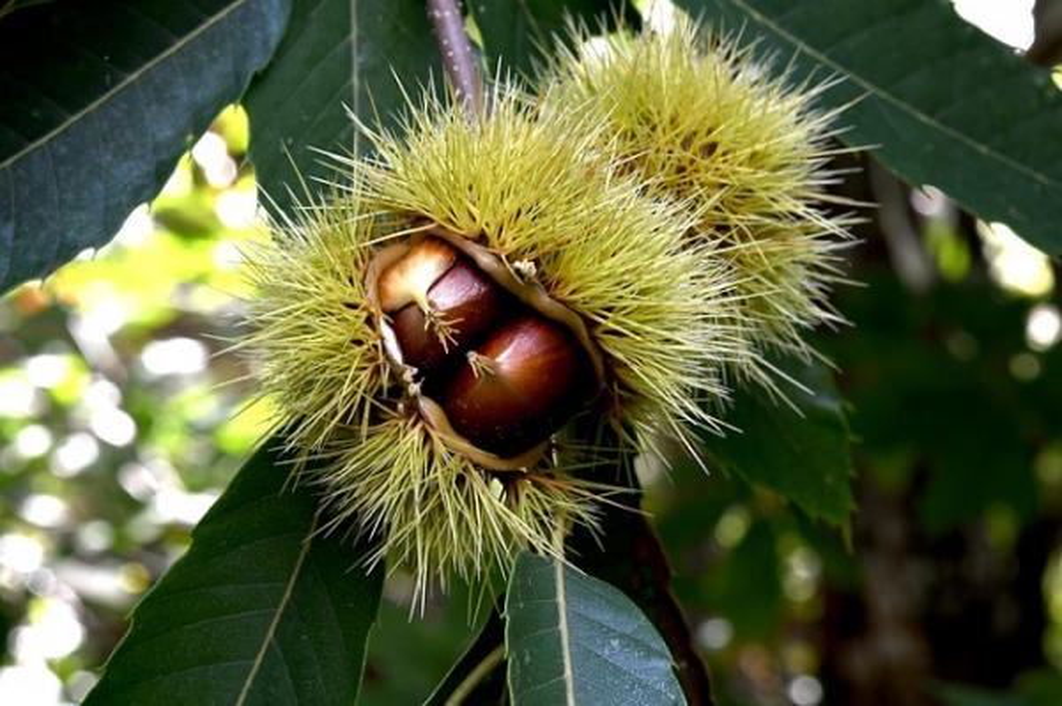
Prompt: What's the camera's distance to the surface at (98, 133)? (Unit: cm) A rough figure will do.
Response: roughly 35 cm

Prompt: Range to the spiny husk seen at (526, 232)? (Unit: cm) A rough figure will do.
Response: roughly 31 cm

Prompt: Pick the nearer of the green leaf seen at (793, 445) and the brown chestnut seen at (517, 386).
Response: the brown chestnut

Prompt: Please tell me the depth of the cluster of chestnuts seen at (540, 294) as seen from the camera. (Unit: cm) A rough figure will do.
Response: roughly 32 cm

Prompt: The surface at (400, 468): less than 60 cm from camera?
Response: yes

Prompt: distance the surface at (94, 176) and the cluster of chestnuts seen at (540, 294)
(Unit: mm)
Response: roughly 92 mm

